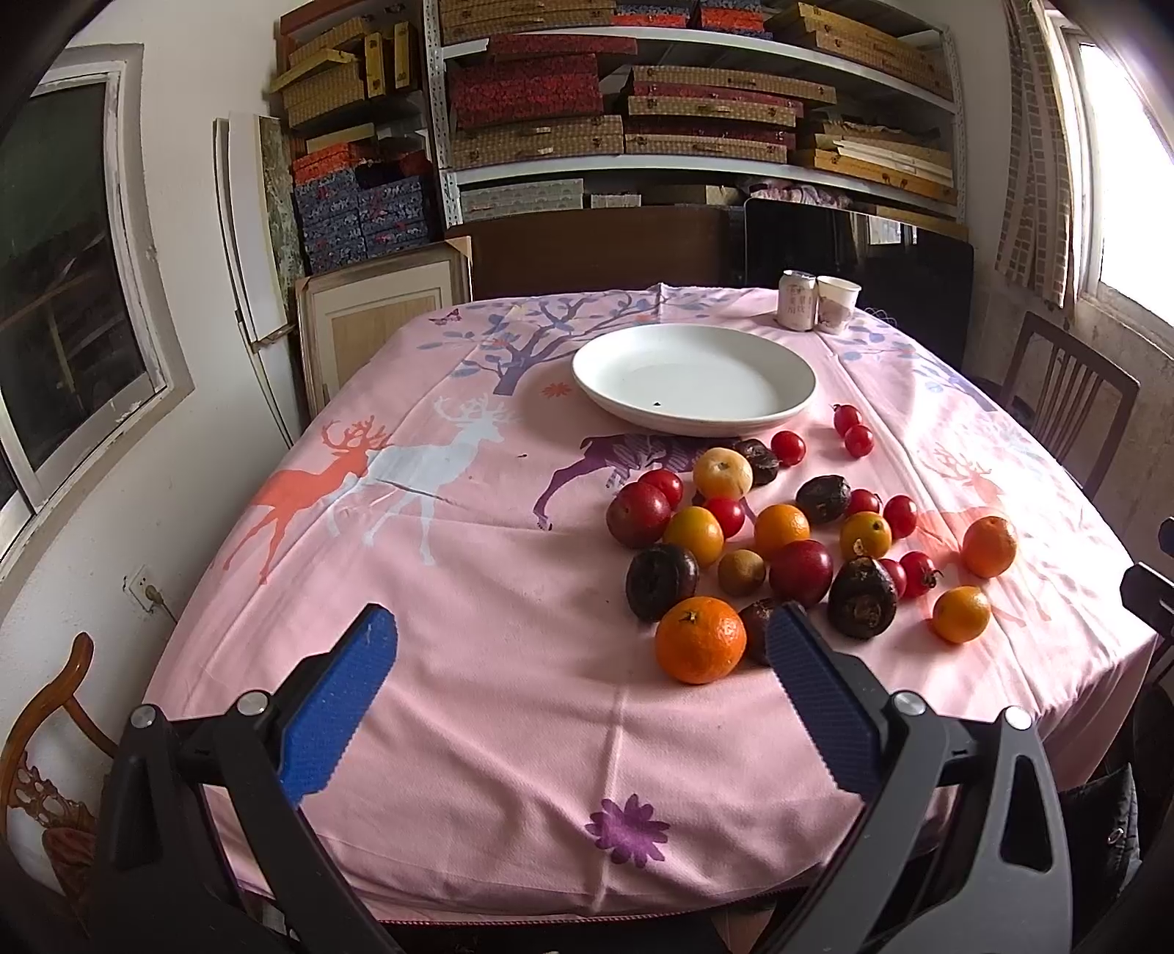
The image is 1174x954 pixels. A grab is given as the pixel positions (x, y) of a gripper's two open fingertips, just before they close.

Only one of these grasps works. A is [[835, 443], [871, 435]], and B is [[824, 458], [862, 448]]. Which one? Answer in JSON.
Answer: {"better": "A", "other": "finger_hits_object"}

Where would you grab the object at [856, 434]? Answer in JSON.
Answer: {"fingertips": [[828, 433], [888, 453]]}

